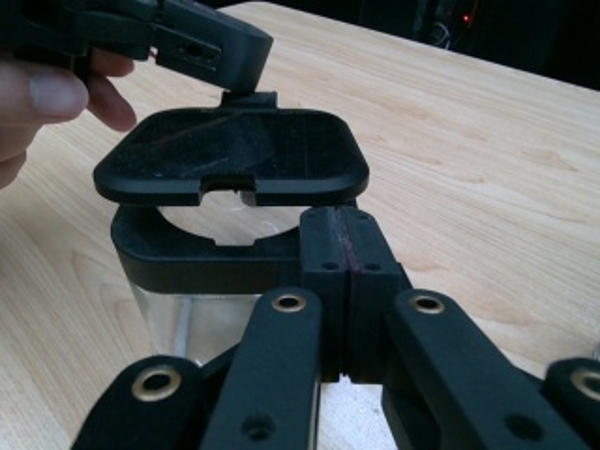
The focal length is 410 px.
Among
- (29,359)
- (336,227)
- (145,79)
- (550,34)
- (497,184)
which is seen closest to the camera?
(336,227)

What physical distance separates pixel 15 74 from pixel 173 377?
12.5 centimetres

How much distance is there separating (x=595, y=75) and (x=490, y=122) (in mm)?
1521

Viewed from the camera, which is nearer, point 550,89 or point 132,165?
point 132,165

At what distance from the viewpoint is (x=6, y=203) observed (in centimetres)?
25.1

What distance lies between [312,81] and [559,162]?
0.750ft

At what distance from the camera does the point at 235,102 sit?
0.16m

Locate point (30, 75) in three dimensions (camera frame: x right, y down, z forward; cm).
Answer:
(-8.8, -4.9, 13.2)

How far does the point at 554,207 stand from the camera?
263 mm

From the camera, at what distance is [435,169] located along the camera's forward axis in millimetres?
291

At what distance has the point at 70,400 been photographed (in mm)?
160

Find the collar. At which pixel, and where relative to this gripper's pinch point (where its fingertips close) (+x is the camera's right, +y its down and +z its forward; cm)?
(184, 257), offset (-3.9, 0.2, -0.4)

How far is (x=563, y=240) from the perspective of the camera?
239mm

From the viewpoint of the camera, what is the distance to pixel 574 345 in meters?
0.19

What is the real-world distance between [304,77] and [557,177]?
0.24 metres

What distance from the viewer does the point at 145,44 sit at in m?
0.14

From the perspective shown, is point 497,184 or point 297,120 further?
point 497,184

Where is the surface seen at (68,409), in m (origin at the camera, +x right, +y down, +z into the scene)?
(-0.090, 0.072, 0.157)
